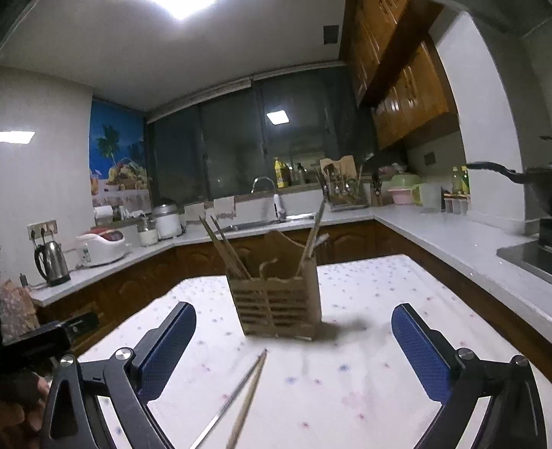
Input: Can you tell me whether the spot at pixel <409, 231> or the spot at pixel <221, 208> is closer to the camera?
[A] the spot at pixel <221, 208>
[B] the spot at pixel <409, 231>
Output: B
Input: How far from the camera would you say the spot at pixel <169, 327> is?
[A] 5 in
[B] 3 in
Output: B
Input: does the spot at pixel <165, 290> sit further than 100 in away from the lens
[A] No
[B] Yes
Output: A
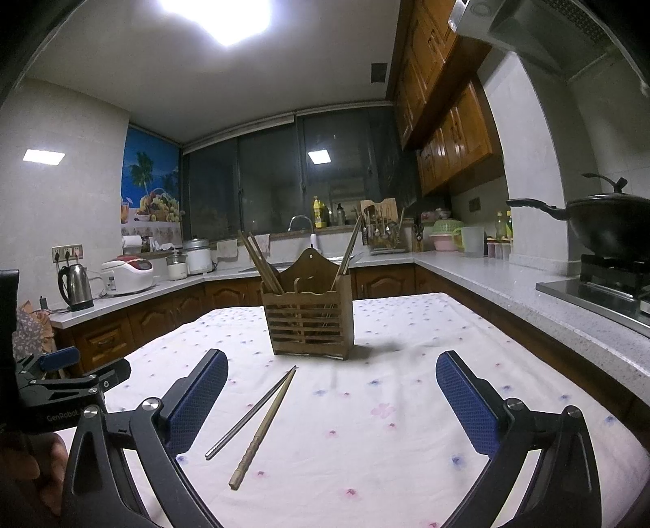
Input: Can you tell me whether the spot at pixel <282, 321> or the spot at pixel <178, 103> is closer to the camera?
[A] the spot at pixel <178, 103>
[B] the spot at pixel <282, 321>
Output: B
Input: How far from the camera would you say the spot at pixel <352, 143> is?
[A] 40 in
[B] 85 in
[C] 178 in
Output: B
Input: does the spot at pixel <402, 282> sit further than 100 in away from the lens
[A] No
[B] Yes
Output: A
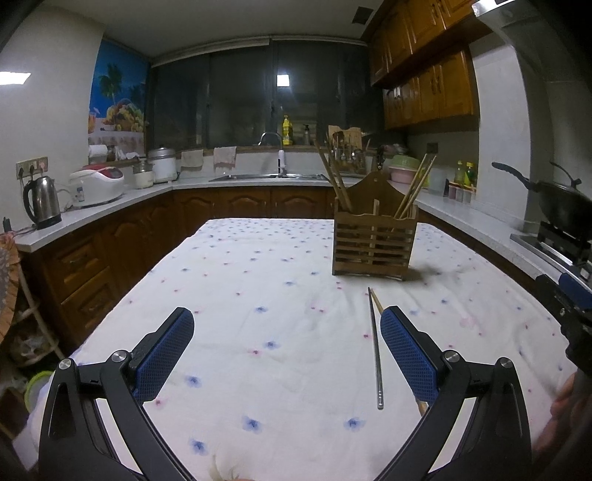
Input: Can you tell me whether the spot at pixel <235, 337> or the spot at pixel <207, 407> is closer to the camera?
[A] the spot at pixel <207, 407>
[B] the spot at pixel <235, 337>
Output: A
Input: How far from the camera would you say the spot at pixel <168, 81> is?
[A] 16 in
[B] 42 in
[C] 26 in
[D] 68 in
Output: D
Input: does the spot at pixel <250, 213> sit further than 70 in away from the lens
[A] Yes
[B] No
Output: B
